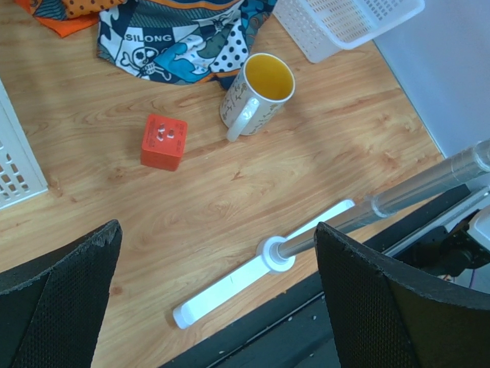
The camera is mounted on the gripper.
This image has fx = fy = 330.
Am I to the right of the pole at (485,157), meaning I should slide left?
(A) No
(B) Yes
A

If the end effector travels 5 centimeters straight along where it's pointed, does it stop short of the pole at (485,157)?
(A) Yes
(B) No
A

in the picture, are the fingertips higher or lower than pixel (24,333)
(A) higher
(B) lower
A

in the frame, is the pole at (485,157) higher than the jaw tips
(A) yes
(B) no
A

